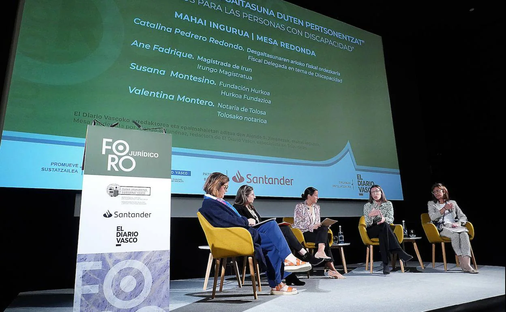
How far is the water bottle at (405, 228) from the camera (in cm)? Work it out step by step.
Edge pixels: (403, 220), (406, 237)
Actual size ≈ 25.2 cm
Size in pixels = √((406 − 403)² + (237 − 220)²) = 17 px
Focal length ≈ 350 px
Depth = focal length × actual size / size in pixels = 350 × 25.2 / 17 = 518.8 cm
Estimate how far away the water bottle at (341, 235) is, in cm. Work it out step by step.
Edge pixels: (339, 225), (341, 243)
Actual size ≈ 24.6 cm
Size in pixels = √((341 − 339)² + (243 − 225)²) = 18 px
Depth = focal length × actual size / size in pixels = 350 × 24.6 / 18 = 478.3 cm
